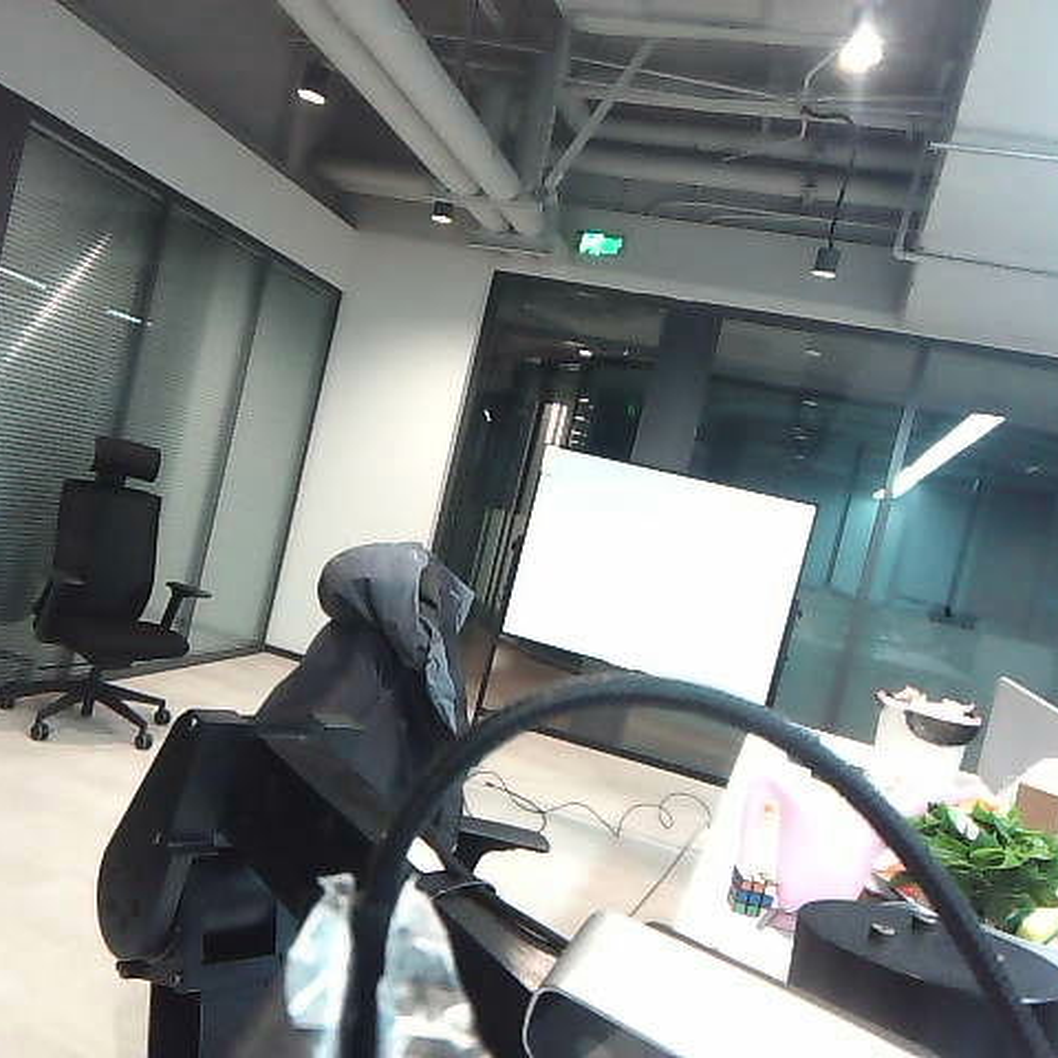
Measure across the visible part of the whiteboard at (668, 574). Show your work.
True size ≈ 79.7 cm
Edges: (526, 539), (789, 605)
Apparent size = sqrt((789 - 526)^2 + (605 - 539)^2) = 271 px
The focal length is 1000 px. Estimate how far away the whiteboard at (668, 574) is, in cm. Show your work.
Depth = focal length * true size / apparent size = 1000 * 79.7 / 271 = 294.1 cm
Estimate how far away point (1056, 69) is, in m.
2.646
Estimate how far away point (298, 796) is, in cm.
39.4
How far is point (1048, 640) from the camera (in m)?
3.996
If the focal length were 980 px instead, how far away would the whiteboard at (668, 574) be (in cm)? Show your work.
Depth = focal length * true size / apparent size = 980 * 79.7 / 271 = 288.2 cm
